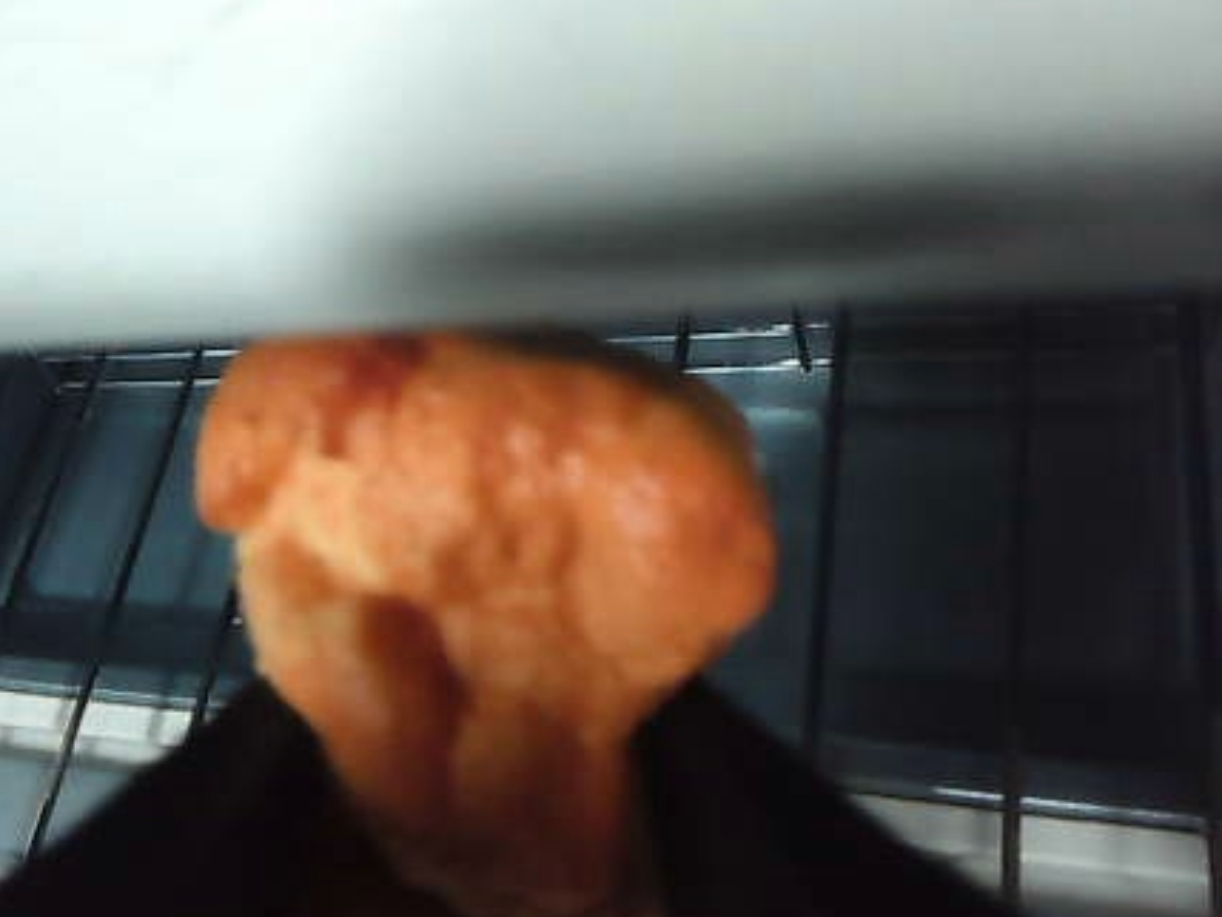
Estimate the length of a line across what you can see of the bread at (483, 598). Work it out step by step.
Physical size ≈ 4.1 cm
Endpoints: (199, 451), (667, 693)
Size in pixels = √((667 - 199)² + (693 - 451)²) = 527 px
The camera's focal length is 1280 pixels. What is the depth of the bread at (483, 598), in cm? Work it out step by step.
Distance from the camera = focal length × physical size / size in pixels = 1280 × 4.1 / 527 = 10.0 cm
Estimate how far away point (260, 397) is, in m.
0.100
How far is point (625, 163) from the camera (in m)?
0.064
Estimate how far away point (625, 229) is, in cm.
6.8
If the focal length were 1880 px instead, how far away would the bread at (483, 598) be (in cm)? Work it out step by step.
Distance from the camera = focal length × physical size / size in pixels = 1880 × 4.1 / 527 = 14.6 cm
